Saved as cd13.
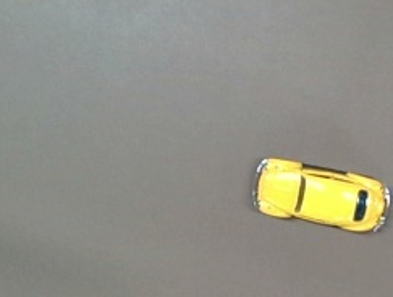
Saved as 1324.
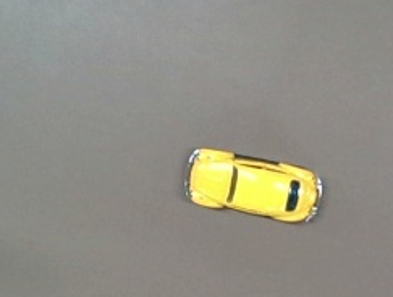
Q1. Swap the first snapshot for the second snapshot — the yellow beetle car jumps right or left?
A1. left

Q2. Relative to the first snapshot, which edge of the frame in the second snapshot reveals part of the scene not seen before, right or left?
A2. right

